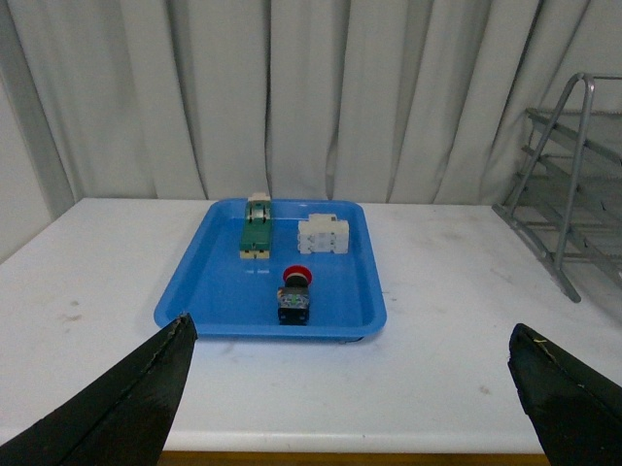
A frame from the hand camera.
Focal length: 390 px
The camera is separated from the blue tray at pixel column 195, row 292 by 0.51 metres.
The camera is separated from the button at pixel column 293, row 296 by 0.46 metres.
In the left-right direction, the button at pixel column 293, row 296 is displaced from the claw by 0.03 metres left.
For alignment with the blue tray at pixel column 195, row 292, the direction of travel is left.
